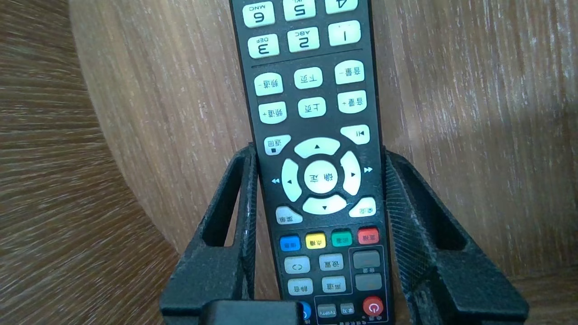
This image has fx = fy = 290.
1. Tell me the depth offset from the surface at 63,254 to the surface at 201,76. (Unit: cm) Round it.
~3 centimeters.
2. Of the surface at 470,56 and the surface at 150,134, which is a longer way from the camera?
The surface at 150,134.
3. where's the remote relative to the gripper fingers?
The remote is between the two gripper fingers.
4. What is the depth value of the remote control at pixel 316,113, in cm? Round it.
~11 centimeters.
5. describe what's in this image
A wrist-camera view of a black gripper around a black remote control with mostly white buttons, over a brown wood-grain surface.
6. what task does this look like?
Grasping or placing a remote control.
